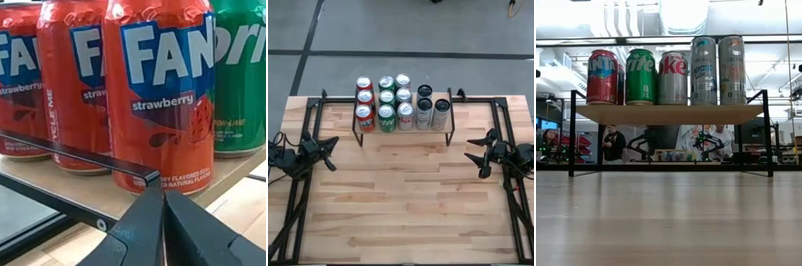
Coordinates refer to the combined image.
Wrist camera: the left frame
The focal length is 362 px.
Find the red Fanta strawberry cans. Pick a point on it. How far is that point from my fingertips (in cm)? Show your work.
Where the fingertips would meet: pixel (162, 204), depth: about 11.0 cm
Red Fanta strawberry cans: pixel (159, 88), depth: about 18.9 cm
Ahead = object depth - fingertip depth = 18.9 - 11.0 = 7.9 cm
Right of the fingertips: about 0.6 cm
Down from the fingertips: about -4.7 cm
Total distance = sqrt(ahead^2 + right^2 + down^2) = sqrt(7.9^2 + 0.6^2 + (-4.7)^2) = 9.2 cm
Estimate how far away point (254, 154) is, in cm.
28.5
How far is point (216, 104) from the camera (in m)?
0.258
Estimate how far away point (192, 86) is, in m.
0.192
